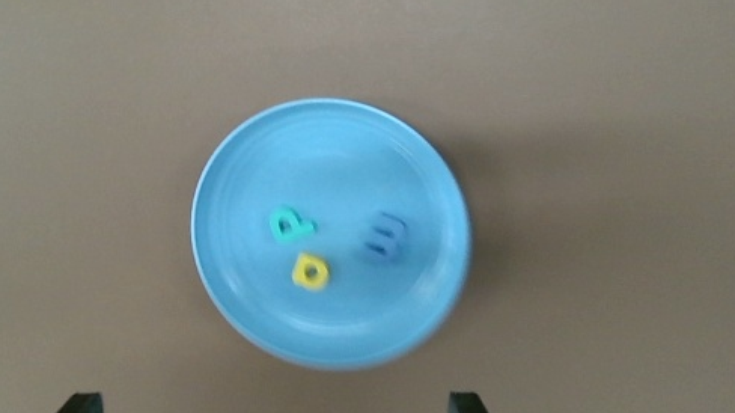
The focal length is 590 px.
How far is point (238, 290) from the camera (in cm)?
43.9
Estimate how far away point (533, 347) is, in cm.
43.2
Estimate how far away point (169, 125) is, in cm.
43.7
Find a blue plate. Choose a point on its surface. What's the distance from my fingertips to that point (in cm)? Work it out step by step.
Where the fingertips would meet: at (278, 405), depth ≈ 16.4 cm
Blue plate: at (332, 223), depth ≈ 42.7 cm
Forward = object depth − fingertip depth = 42.7 − 16.4 = 26.3 cm
Right of the fingertips ≈ 2.3 cm
Down from the fingertips ≈ -3.4 cm
Total distance = √(forward² + right² + down²) = √(26.3² + 2.3² + (-3.4)²) = 26.6 cm
